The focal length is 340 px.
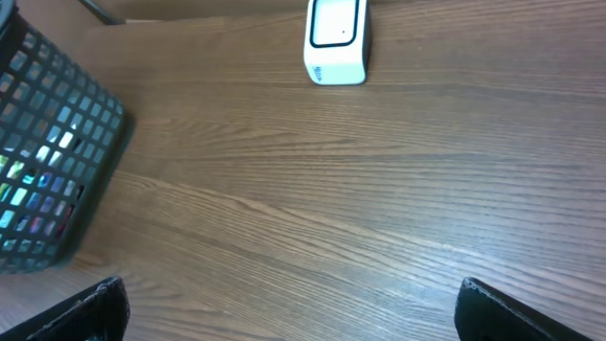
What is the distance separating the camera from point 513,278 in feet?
1.205

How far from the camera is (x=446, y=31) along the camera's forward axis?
20.05 inches

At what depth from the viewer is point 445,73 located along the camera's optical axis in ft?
1.590

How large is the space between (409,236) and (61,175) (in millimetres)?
562

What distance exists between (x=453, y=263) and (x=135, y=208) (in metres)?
0.520

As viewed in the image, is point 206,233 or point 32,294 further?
point 32,294

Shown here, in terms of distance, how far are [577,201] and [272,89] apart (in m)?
0.445

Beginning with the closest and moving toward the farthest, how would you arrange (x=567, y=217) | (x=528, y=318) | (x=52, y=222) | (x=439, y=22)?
1. (x=528, y=318)
2. (x=567, y=217)
3. (x=439, y=22)
4. (x=52, y=222)

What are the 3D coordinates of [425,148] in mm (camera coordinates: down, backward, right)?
(-30, -454, 161)

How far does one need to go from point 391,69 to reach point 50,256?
2.119 feet

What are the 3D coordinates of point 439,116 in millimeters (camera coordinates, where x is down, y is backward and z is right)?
(-73, -464, 183)

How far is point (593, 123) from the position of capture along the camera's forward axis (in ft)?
1.297

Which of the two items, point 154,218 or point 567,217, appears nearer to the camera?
point 567,217

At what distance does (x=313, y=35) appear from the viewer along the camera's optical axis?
1.662ft

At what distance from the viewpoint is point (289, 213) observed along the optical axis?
489 millimetres

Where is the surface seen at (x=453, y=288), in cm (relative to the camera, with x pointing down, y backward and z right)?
(13.1, -38.3, 16.7)

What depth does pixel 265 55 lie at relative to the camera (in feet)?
2.058

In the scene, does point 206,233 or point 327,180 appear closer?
point 327,180

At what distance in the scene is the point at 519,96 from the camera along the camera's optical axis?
1.430 feet

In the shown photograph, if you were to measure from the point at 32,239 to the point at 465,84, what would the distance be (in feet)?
2.296

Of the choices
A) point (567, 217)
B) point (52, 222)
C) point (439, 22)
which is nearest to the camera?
point (567, 217)

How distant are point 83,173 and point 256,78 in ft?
1.169

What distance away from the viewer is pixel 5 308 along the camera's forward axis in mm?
626
